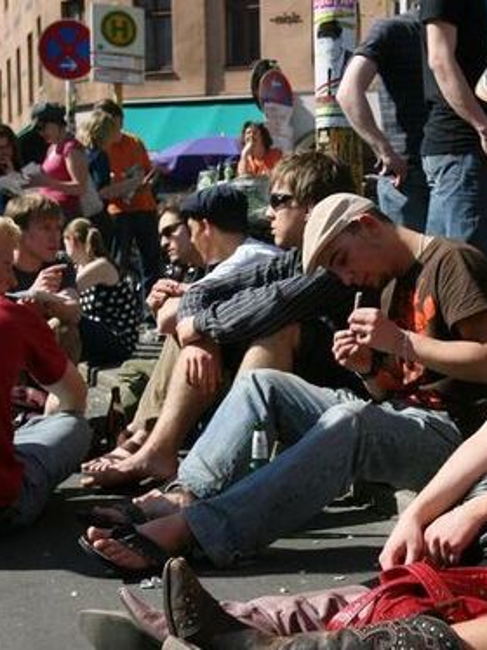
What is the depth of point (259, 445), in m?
5.062
